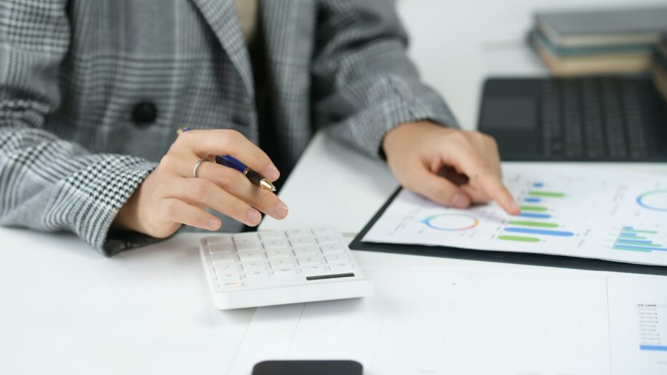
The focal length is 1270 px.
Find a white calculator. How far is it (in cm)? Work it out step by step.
Location: (279, 267)
Edges: (203, 264), (361, 272)
Span in pixels = √((361 - 203)² + (272 - 264)²) = 158 px
True span ≈ 13.5 cm
Distance from the camera = focal length · true span / span in pixels = 1270 · 13.5 / 158 = 108.5 cm
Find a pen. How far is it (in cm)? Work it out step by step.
Location: (240, 167)
Edges: (177, 129), (275, 190)
Span in pixels = √((275 - 177)² + (190 - 129)²) = 115 px
True span ≈ 10.1 cm
Distance from the camera = focal length · true span / span in pixels = 1270 · 10.1 / 115 = 111.5 cm
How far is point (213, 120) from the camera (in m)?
1.460
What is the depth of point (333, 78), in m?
1.565
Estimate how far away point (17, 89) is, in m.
1.266
